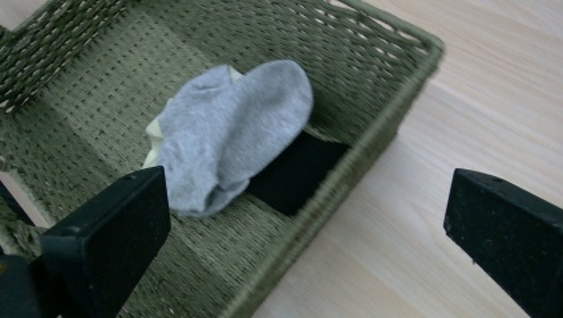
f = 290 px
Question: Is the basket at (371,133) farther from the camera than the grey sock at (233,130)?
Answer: No.

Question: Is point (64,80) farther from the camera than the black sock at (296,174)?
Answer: Yes.

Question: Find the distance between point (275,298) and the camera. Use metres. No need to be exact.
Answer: 0.25

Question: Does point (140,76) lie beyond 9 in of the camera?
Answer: Yes.

